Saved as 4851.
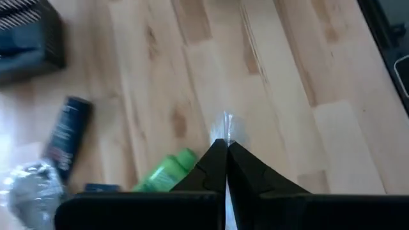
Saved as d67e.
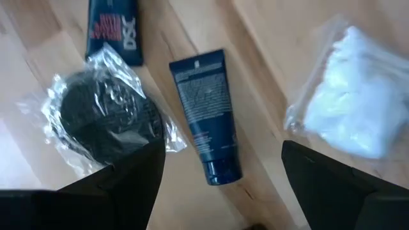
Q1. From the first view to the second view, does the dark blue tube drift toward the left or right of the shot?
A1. right

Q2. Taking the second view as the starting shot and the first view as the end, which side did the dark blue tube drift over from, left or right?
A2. right

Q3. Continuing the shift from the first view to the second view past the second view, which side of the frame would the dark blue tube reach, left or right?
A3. right

